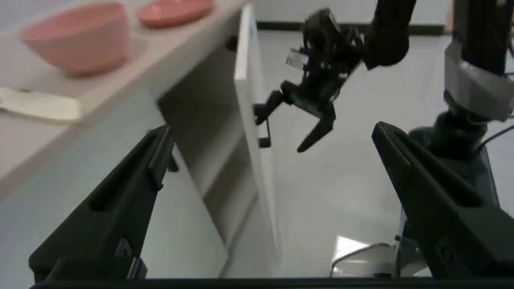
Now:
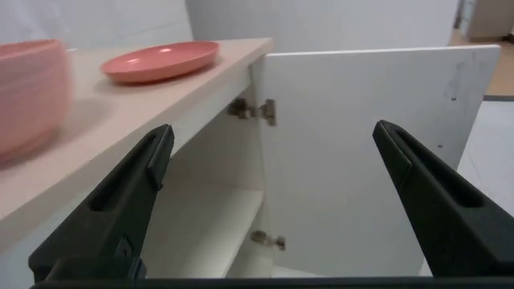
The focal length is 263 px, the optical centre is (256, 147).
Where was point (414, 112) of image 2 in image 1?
hidden
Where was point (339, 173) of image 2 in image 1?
hidden
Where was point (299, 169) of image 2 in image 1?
hidden
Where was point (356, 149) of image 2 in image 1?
hidden
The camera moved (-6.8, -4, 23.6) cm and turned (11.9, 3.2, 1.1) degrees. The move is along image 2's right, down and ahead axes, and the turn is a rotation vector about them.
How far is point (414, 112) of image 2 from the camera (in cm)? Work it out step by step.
In image 1: hidden, so can't triangulate
Depth by eye ≈ 48.6 cm
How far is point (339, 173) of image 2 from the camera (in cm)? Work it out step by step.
In image 1: hidden, so can't triangulate
Depth by eye ≈ 59.5 cm
